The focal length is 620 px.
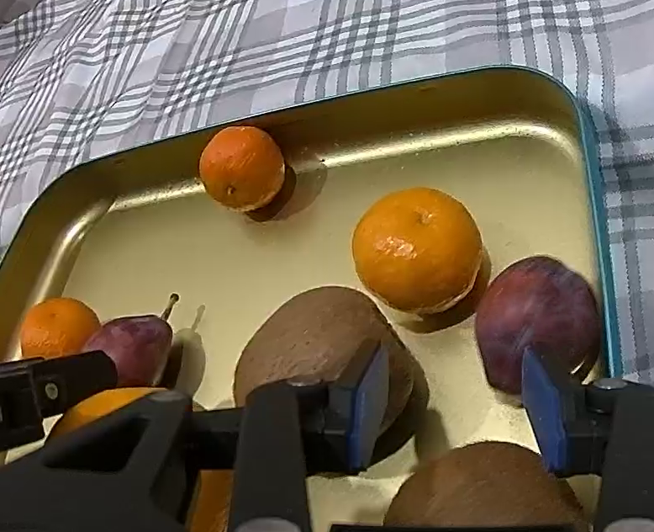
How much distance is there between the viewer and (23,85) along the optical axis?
1.634 ft

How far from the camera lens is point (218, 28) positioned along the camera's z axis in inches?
14.94

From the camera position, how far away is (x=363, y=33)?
0.304 metres

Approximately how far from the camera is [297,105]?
0.277 m

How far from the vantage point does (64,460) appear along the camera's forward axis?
0.257 feet

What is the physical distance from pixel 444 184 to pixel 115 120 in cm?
22.2

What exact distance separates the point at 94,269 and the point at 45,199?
56 mm

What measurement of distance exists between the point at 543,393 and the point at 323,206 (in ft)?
0.600

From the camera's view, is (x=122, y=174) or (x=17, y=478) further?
(x=122, y=174)

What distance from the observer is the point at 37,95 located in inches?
18.49

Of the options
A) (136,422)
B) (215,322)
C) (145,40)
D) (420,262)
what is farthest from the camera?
(145,40)

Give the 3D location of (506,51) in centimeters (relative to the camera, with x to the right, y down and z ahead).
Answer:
(7.5, -9.1, 25.0)

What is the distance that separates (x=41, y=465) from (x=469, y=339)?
0.558ft

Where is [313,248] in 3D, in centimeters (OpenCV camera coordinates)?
(-0.6, -0.7, 27.3)

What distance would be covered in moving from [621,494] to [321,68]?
0.884ft

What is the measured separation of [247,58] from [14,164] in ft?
0.705

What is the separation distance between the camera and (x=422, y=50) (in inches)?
10.83

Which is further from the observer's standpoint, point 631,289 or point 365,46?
point 365,46

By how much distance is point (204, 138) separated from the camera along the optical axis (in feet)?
1.004

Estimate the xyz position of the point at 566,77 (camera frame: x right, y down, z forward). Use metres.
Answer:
(0.095, -0.076, 0.232)

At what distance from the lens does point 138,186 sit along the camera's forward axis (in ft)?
1.140

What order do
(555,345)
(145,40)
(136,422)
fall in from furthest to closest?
(145,40) → (555,345) → (136,422)

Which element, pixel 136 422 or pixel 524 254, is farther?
pixel 524 254
